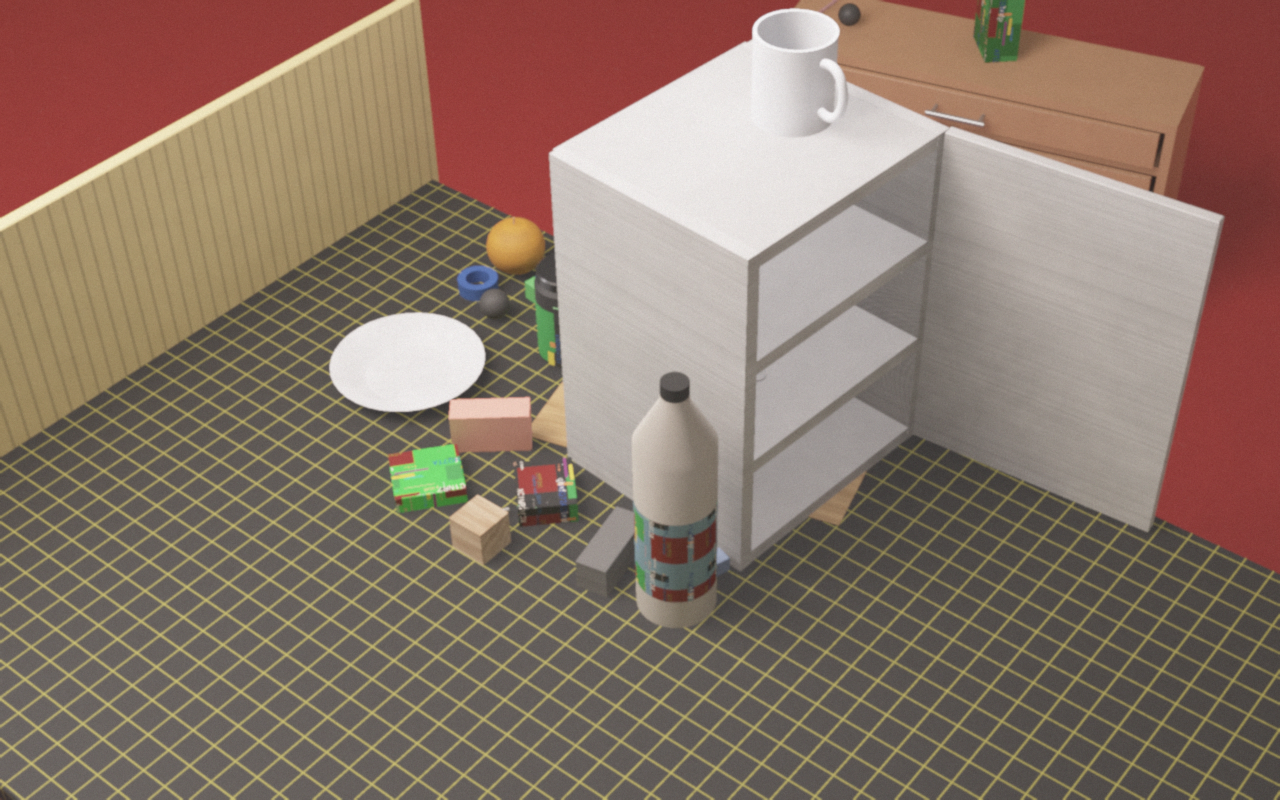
Give the 3D distance separating the spot at pixel (911, 379) and the cube at (480, 530).
A: 0.34 meters
B: 0.53 meters
Answer: B: 0.53 meters
What's the distance from my viewpoint to the ball at (494, 304)?
A: 2.34 meters
B: 0.66 meters
C: 0.35 meters
D: 1.24 meters
Answer: A: 2.34 meters
Quick one: depth of the cube at (480, 530)?
A: 1.21 meters
B: 2.00 meters
C: 3.30 meters
Answer: B: 2.00 meters
please estimate depth for the spot at pixel (796, 469)
A: 2.11 meters
B: 1.11 meters
C: 3.99 meters
Answer: A: 2.11 meters
Of the two, the spot at pixel (357, 527) and the spot at pixel (711, 53), which one is farther back?
A: the spot at pixel (357, 527)
B: the spot at pixel (711, 53)
Answer: B: the spot at pixel (711, 53)
i need the depth for the block at (607, 554)
A: 0.90 meters
B: 1.98 meters
Answer: B: 1.98 meters
